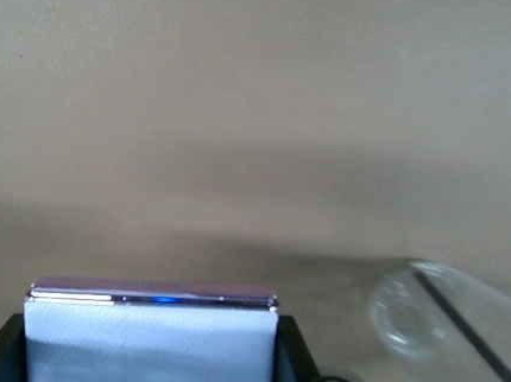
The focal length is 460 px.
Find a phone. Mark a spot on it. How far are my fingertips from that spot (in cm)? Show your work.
Where the fingertips would meet: pixel (156, 332), depth ~ 16.4 cm
Phone: pixel (140, 364), depth ~ 13.7 cm
Ahead = object depth - fingertip depth = 13.7 - 16.4 = -2.7 cm
Right of the fingertips ~ -0.3 cm
Down from the fingertips ~ 0.0 cm
Total distance = sqrt(ahead**2 + right**2 + down**2) = sqrt((-2.7)**2 + (-0.3)**2 + 0.0**2) = 2.7 cm
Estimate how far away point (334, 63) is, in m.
0.26
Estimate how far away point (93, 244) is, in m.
0.27
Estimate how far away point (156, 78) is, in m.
0.25
